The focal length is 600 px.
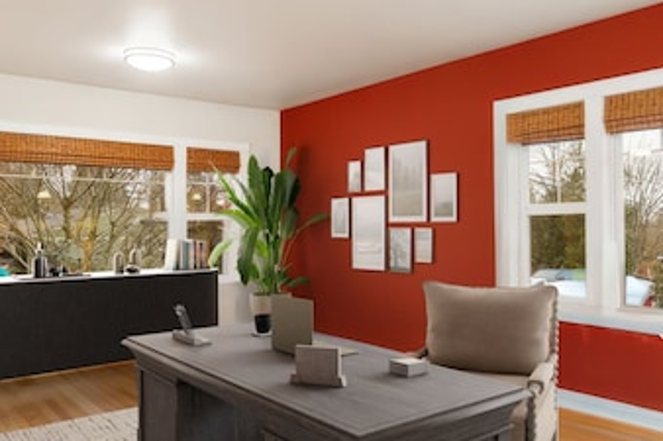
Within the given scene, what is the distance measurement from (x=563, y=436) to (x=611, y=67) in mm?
2289

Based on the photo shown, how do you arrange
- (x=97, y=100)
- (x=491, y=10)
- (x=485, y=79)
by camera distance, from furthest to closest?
1. (x=97, y=100)
2. (x=485, y=79)
3. (x=491, y=10)

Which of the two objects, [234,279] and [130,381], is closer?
[130,381]

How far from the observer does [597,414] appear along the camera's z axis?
3.68m

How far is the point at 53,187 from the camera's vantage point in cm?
579

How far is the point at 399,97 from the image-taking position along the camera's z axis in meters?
5.29

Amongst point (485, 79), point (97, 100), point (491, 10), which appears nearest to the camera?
point (491, 10)

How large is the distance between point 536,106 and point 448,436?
118 inches

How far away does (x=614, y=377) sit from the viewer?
3.60 meters

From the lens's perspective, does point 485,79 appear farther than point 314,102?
No

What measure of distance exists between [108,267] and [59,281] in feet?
3.07

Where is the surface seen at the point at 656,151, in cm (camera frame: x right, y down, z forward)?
(204, -43, 358)

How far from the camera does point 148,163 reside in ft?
19.9

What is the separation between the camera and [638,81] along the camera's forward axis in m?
3.49

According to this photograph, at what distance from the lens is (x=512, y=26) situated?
3.91 metres

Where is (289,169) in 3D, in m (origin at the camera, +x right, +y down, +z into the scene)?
(-0.43, -0.55, 6.72)

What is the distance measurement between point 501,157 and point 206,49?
230 centimetres

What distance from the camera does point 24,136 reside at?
5.49 metres

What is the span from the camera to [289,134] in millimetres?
6831

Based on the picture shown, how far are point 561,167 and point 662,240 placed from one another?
86 cm

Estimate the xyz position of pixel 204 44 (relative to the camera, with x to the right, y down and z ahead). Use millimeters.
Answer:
(-869, -1247, 4469)

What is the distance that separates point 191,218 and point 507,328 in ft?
14.1

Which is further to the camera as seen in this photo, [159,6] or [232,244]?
[232,244]
